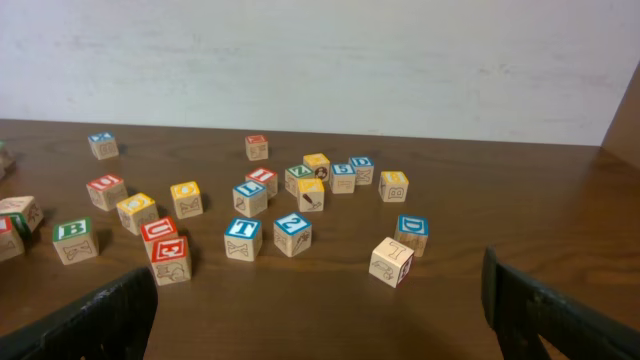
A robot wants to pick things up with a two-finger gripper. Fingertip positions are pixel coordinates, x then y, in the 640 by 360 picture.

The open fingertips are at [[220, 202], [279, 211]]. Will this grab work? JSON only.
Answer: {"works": true}

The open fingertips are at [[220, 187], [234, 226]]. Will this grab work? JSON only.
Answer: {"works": false, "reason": "slips"}

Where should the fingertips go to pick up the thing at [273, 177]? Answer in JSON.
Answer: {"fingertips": [[232, 199], [270, 211]]}

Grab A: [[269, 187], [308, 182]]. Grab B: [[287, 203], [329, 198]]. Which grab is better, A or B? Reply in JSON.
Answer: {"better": "B", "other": "blocked"}

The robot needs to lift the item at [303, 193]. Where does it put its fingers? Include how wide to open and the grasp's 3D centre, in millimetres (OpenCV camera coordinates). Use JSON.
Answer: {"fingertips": [[280, 198], [328, 189]], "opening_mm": 67, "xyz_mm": [-16, 20, 428]}

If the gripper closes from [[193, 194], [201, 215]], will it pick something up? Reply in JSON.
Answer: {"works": true}

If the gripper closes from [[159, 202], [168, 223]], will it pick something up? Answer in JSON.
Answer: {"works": false, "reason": "slips"}

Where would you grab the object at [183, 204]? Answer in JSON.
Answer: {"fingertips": [[165, 211], [209, 201]]}

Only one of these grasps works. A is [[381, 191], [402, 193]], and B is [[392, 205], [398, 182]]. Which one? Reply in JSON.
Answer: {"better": "B", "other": "too_narrow"}

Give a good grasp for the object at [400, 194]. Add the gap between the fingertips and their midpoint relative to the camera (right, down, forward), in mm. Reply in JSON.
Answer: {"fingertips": [[375, 191], [408, 193]], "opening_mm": 46, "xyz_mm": [102, 19, 442]}

